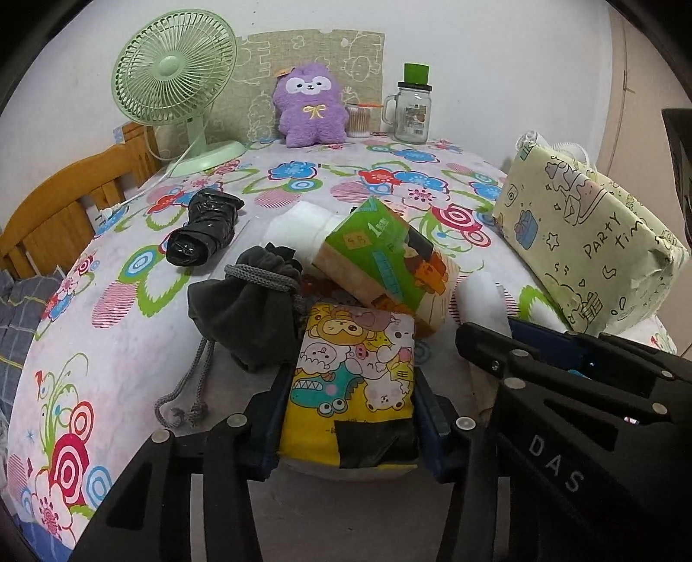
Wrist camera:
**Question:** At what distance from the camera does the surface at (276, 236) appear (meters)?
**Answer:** Approx. 0.153 m

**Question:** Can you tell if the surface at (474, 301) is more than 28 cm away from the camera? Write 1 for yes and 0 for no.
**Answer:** 0

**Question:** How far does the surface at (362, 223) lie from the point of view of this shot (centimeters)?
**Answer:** Approx. 13.1 cm

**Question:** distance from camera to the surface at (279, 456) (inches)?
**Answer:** Approx. 3.1 in

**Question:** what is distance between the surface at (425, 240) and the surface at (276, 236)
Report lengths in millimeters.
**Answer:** Approx. 88 mm

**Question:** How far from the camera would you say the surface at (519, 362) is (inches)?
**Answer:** Approx. 3.1 in

